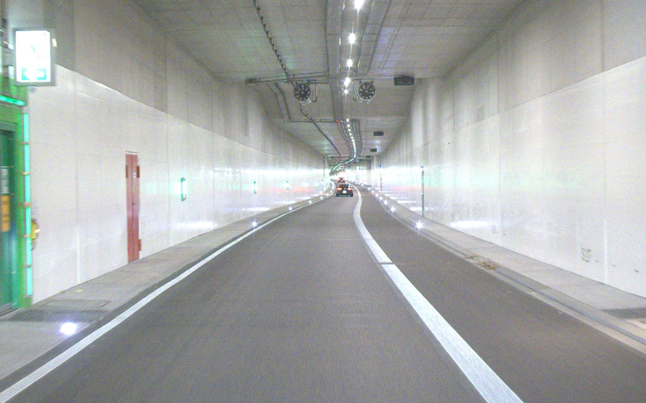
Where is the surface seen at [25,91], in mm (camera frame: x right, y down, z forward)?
(-3278, -1206, 13045)

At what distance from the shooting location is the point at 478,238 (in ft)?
105

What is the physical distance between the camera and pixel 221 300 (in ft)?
50.9

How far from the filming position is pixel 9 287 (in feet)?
42.7

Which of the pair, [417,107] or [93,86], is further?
[417,107]

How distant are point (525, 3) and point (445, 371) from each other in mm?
14455

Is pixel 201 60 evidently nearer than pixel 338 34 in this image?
No

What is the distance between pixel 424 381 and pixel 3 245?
5542 mm

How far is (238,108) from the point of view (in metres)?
41.8

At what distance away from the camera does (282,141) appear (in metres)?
64.8

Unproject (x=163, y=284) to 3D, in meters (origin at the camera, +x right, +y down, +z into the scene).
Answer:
(-2.35, 1.21, 17.46)

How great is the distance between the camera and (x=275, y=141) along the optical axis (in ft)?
196

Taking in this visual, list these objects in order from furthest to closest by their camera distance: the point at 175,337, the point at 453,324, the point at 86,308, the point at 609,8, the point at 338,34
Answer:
1. the point at 338,34
2. the point at 609,8
3. the point at 86,308
4. the point at 453,324
5. the point at 175,337

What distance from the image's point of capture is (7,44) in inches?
501

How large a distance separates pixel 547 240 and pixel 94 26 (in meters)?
9.46

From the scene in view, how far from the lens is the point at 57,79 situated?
12841mm

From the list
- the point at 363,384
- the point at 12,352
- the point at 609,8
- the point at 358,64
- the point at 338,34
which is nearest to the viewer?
the point at 363,384

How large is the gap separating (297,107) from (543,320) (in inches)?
1886

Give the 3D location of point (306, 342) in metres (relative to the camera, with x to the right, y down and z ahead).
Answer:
(-0.15, 1.35, 11.42)

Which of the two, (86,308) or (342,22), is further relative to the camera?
(342,22)

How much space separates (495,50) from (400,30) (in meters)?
3.10

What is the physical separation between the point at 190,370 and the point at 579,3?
1154cm

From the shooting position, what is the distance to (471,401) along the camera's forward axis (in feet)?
27.9
